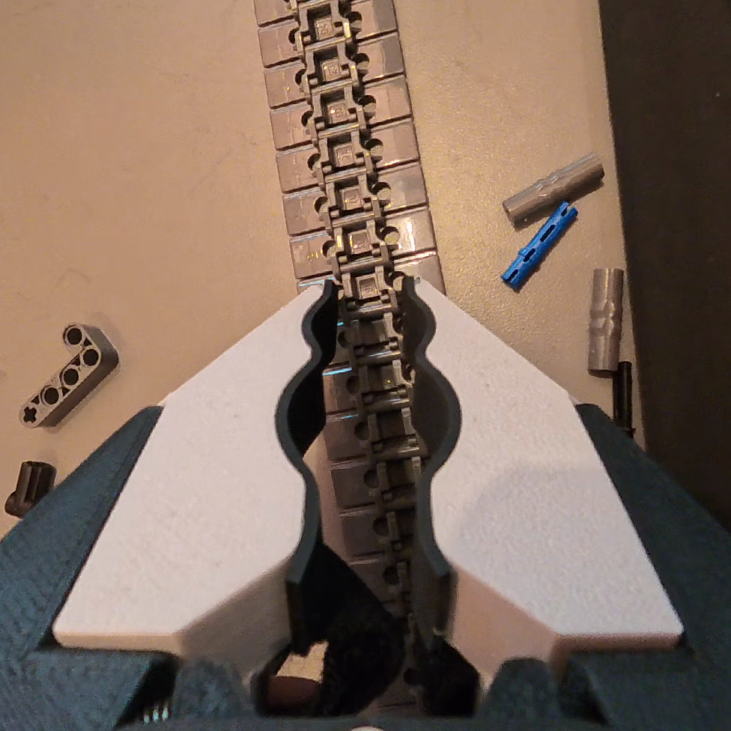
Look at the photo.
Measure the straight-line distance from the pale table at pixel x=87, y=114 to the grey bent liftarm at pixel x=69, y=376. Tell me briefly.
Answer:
Roughly 79mm in a straight line.
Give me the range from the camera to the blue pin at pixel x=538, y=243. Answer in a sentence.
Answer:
The camera is 145mm from the blue pin at pixel x=538, y=243.
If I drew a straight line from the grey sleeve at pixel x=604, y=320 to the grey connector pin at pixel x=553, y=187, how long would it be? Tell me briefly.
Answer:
Around 34mm.
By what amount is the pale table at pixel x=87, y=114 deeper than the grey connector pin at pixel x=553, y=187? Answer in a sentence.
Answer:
It's 37mm deeper.
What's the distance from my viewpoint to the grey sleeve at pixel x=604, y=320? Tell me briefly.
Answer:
140mm.
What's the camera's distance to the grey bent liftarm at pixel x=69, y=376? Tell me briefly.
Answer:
172mm, roughly.
